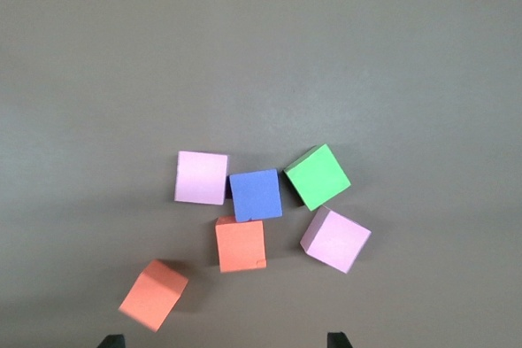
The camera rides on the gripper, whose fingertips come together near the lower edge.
Operator question: is the green block near (317, 176) on the right of the gripper?
yes
Lateral offset, tool tip to the orange block near (156, 291)?
left by 0.11 m
Give the lateral move that would center the gripper on the pink block near (333, 239).
right by 0.12 m
Question for the scene: gripper goes 0.1 m ahead in its facing direction — is the orange block near (156, 291) still beyond it?
yes
